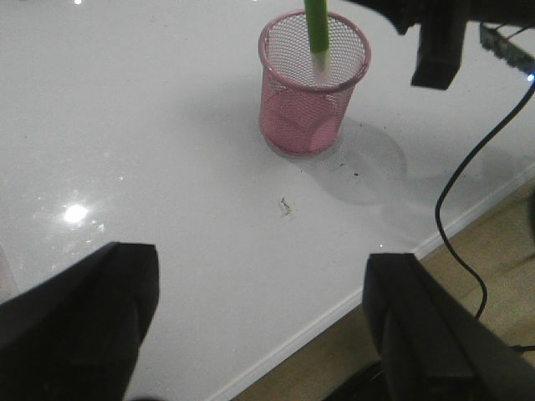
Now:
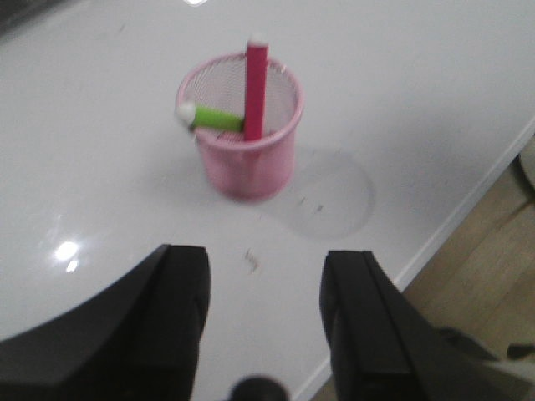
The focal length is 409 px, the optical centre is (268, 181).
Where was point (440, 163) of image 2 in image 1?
[475, 158]
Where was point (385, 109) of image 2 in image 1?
[432, 101]
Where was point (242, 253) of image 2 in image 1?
[278, 199]
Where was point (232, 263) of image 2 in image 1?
[268, 205]
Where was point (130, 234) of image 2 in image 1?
[182, 163]
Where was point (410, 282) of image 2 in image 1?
[427, 254]
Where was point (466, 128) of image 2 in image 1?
[504, 132]
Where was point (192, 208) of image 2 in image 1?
[240, 152]
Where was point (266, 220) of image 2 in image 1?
[305, 176]
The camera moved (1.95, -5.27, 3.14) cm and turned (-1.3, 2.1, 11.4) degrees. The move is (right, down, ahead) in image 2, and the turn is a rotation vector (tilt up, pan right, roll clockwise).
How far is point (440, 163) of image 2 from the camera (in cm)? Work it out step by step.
Match in image 1: (475, 158)
Lens distortion: small
Without the rotation = (475, 158) rotated by (1.3, -2.1, -11.4) degrees = (448, 111)
Disparity in y = 111 − 163 = -52 px
Pixels from centre = 111 − 181 = -70 px
Depth = (focal length × move down − pixels from centre × move ahead) ÷ disparity = (409 × (-5.27) − (-70) × 3.14) ÷ (-52) = (-2155.43 − (-219.8)) ÷ (-52) = -1935.63 ÷ (-52) = 37.2 cm
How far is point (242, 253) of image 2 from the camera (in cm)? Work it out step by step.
Match in image 1: (278, 199)
Lens distortion: small
Without the rotation = (278, 199) rotated by (1.3, -2.1, -11.4) degrees = (266, 189)
Disparity in y = 189 − 253 = -64 px
Pixels from centre = 189 − 181 = 8 px
Depth = (focal length × move down − pixels from centre × move ahead) ÷ disparity = (409 × (-5.27) − 8 × 3.14) ÷ (-64) = (-2155.43 − 25.12) ÷ (-64) = -2180.55 ÷ (-64) = 34.1 cm
